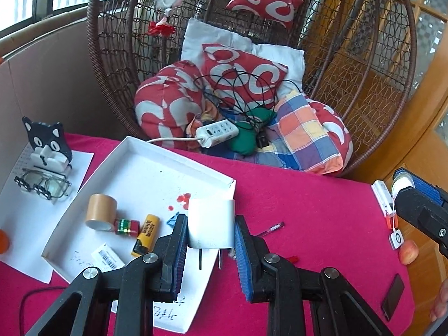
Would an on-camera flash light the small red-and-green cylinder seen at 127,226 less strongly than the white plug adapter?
Yes
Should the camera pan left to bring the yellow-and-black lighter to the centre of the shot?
Yes
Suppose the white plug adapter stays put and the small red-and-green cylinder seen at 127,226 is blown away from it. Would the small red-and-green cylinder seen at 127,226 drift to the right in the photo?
No
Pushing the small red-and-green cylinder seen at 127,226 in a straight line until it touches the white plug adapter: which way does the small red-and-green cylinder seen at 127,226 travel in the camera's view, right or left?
Right
